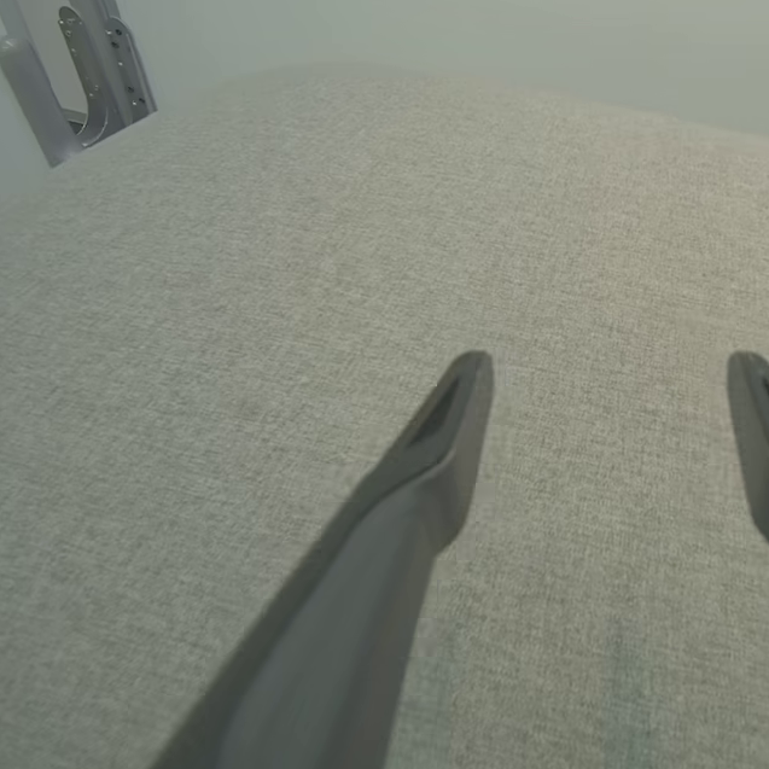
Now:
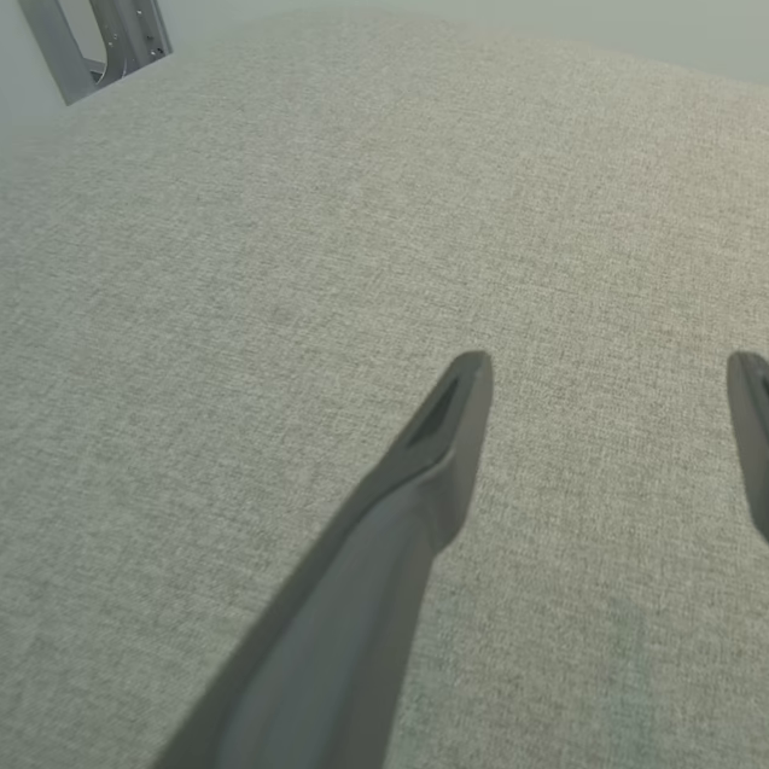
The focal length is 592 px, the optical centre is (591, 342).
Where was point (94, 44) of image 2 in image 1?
[75, 95]
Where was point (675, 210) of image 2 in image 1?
[658, 276]
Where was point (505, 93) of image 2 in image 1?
[483, 154]
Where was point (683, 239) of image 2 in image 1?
[667, 307]
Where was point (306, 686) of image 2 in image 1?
on the gripper
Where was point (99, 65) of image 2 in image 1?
[80, 115]
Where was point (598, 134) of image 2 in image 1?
[578, 196]
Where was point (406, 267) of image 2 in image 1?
[380, 349]
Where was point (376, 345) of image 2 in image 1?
[348, 439]
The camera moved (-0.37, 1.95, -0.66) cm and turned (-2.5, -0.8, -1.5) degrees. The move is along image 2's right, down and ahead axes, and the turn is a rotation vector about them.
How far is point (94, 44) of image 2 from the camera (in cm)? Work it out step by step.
Same point in image 1: (75, 95)
Lens distortion: too large to triangulate
Estimated depth ≈ 75.2 cm
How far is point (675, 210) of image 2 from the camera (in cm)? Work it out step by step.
Same point in image 1: (658, 276)
Lens distortion: small
Without the rotation = (658, 276) rotated by (2.5, 0.8, 1.5) degrees = (669, 251)
Parallax in y = 251 - 210 = 41 px
Pixels from centre = 251 - 342 = -91 px
Depth = (focal length × move down - pixels from centre × move ahead) / parallax = (592 × 1.95 - (-91) × (-0.66)) / 41 = (1154.4 - 60.06) / 41 = 1094.34 / 41 = 26.7 cm
